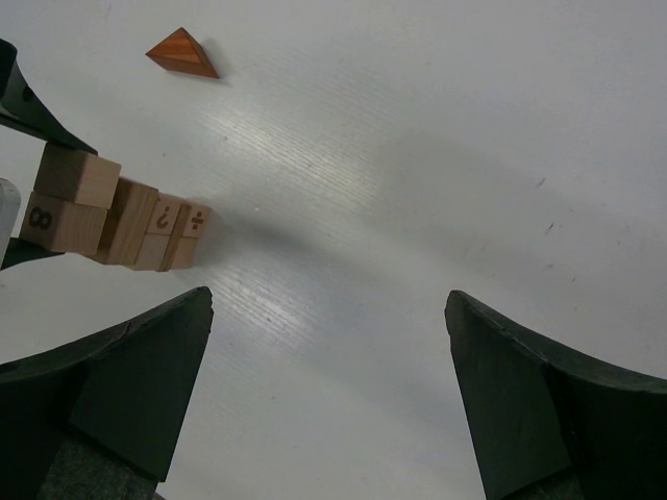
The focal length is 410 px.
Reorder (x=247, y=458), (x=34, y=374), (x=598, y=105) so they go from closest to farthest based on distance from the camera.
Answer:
(x=34, y=374) < (x=598, y=105) < (x=247, y=458)

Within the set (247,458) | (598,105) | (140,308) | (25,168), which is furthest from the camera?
(25,168)

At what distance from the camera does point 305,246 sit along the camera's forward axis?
0.353m

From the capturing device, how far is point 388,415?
0.334m

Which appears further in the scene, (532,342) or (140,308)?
(140,308)

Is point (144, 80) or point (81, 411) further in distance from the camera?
point (144, 80)

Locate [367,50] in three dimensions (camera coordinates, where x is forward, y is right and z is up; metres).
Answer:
(0.348, 0.022, 0.169)

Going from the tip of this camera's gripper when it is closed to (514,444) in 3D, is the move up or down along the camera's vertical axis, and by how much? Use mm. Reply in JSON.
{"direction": "down", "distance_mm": 25}

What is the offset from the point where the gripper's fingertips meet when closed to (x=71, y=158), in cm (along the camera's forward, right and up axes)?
(8.2, -14.9, 6.9)

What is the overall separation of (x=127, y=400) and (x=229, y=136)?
31.3 centimetres

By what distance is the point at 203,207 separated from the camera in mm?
362

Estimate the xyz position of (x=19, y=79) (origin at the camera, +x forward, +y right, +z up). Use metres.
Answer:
(0.173, -0.138, 0.072)

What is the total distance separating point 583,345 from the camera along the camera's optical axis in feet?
1.008

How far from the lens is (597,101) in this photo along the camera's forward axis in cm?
31.1

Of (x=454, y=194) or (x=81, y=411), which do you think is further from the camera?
(x=454, y=194)

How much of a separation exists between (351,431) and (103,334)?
11.11 inches

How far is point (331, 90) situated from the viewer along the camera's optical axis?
353 mm

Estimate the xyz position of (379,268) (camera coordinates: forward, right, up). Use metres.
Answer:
(0.340, 0.031, -0.017)

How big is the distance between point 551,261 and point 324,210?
186 mm

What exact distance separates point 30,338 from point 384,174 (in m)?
0.385

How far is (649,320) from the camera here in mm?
299

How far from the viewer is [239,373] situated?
14.21 inches

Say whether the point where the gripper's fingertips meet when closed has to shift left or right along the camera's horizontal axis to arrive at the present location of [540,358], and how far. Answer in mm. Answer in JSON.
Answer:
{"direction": "right", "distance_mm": 46}

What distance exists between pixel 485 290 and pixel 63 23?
484 mm

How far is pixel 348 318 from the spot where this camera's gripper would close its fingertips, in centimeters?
19.9

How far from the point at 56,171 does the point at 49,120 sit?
0.036 m

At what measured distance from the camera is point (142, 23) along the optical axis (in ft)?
1.290
